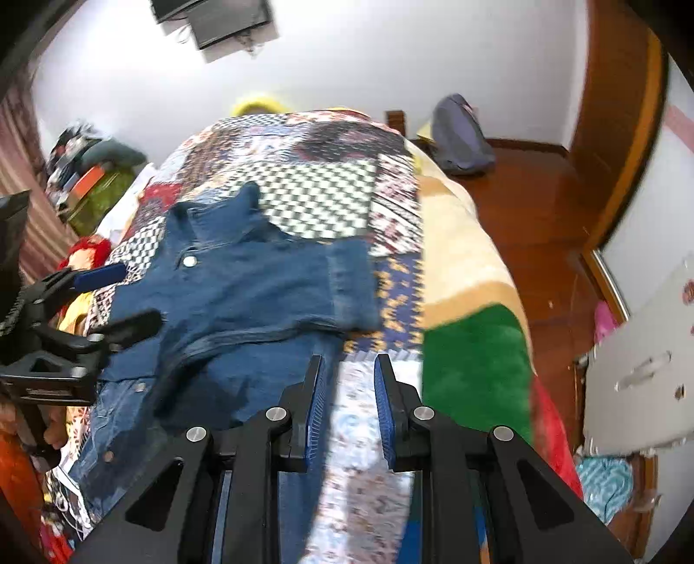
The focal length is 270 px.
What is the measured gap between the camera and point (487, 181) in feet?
4.066

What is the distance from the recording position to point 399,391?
0.297ft

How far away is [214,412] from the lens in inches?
8.20

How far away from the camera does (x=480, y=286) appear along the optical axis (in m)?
0.249

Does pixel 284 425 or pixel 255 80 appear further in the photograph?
pixel 255 80

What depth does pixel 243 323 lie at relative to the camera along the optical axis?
27.5cm

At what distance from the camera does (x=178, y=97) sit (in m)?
0.996

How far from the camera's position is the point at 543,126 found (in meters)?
1.218

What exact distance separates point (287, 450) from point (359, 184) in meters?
0.409

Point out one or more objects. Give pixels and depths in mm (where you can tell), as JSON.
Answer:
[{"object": "patchwork quilt", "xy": [321, 195], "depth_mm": 413}, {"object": "grey backpack", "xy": [459, 134], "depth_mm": 1142}, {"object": "red plush toy", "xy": [87, 251]}, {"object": "blue denim jacket", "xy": [243, 295], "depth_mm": 306}, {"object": "white drawer cabinet", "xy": [641, 360]}]

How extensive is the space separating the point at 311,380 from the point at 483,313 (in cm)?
18.9

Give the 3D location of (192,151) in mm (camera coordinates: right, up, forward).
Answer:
(-477, 430, 626)

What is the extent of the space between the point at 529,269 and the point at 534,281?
6.0 centimetres

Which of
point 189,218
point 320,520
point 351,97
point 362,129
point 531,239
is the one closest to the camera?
point 320,520

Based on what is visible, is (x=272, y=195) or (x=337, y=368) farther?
(x=272, y=195)

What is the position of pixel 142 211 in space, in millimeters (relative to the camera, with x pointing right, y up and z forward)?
(-591, 231, 568)

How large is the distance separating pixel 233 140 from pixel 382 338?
2.229 ft

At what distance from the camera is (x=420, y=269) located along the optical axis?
0.952ft
